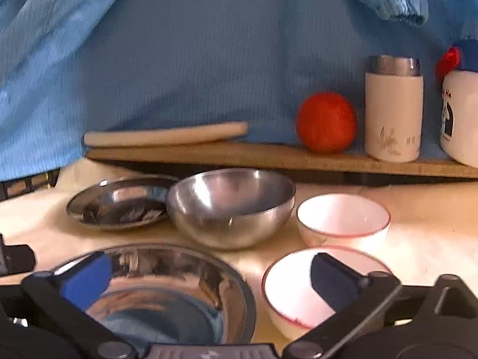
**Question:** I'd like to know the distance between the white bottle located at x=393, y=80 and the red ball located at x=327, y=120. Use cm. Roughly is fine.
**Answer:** The distance is about 9 cm.

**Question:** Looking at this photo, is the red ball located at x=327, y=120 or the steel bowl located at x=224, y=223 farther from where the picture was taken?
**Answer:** The red ball, it's more distant.

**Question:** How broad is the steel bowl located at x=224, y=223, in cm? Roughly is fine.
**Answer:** Just about 11 cm.

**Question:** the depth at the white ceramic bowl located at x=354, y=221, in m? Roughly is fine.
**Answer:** The camera is 0.32 m from the white ceramic bowl located at x=354, y=221.

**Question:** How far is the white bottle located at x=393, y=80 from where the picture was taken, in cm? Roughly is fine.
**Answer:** 30 cm.

